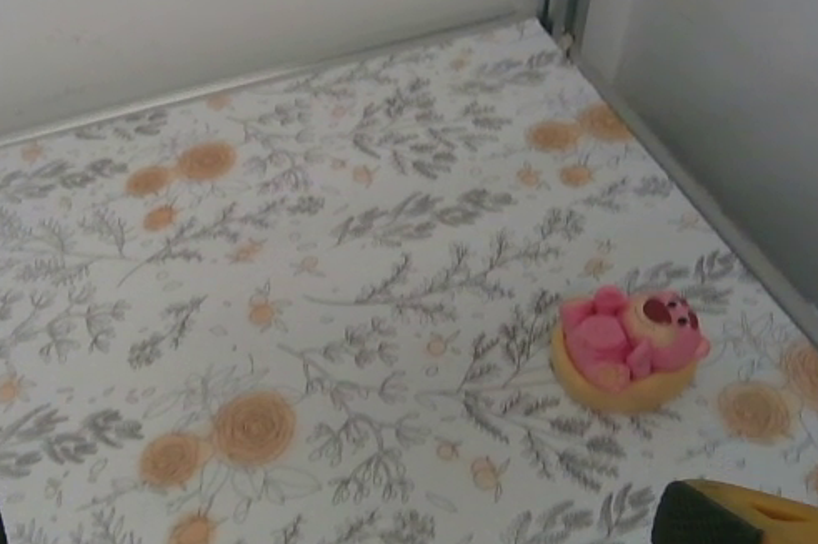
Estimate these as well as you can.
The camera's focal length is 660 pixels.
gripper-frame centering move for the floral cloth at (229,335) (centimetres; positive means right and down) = [-5.1, 11.0]
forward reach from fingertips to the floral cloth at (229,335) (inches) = 9.0
